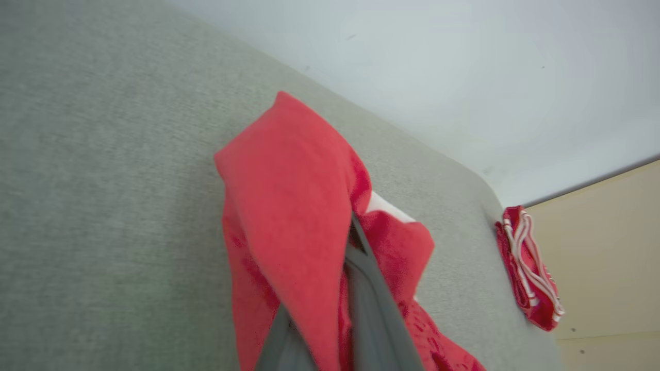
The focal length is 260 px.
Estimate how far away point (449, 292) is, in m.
0.261
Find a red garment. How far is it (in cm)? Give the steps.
Position in the image: (530, 279)
Opposite edges: (509, 276), (543, 263)
Size in pixels = sqrt((543 - 509)**2 + (276 - 263)**2) = 36 px
Real size ~ 5.1 cm
Depth = focal length * real size / size in pixels = 260 * 5.1 / 36 = 36.8 cm
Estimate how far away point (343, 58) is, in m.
0.497
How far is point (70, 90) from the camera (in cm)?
12.7
